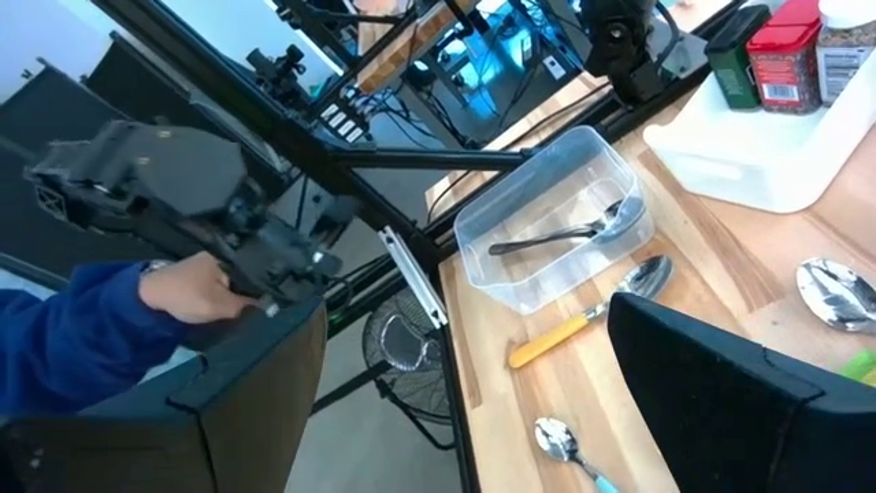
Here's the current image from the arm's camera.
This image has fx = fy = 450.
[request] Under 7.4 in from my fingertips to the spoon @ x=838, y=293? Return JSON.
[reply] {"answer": false}
